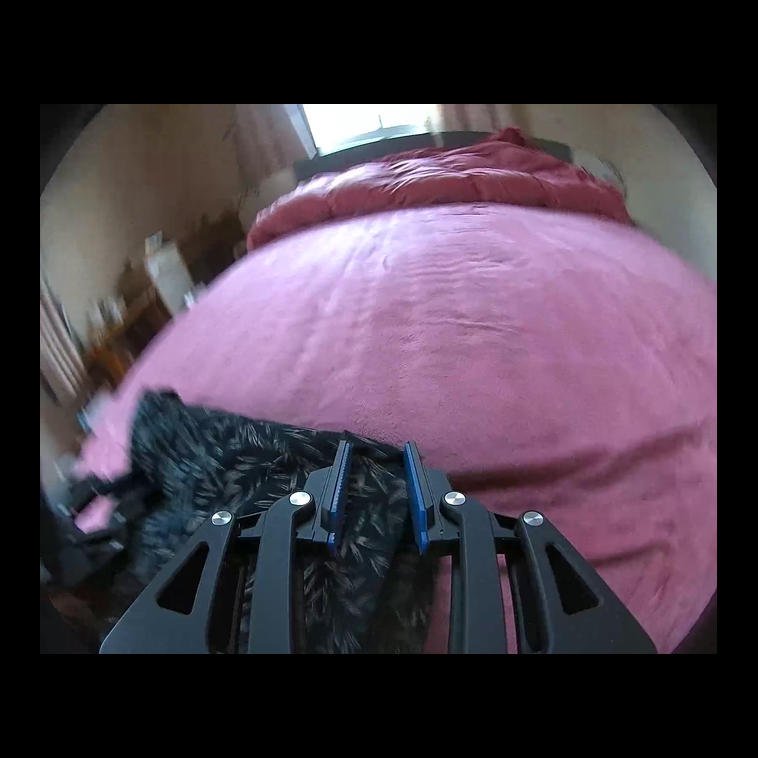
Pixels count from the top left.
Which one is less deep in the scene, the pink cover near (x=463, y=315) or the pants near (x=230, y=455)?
the pants
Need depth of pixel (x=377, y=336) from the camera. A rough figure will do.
~25 cm
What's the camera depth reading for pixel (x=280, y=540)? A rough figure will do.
~6 cm
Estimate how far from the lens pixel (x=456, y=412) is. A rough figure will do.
~17 cm
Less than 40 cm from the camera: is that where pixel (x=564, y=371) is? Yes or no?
yes
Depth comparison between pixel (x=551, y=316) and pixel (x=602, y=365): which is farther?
pixel (x=551, y=316)
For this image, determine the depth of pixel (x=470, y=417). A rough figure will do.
~16 cm
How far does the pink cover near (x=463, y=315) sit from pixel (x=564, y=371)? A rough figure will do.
~11 cm
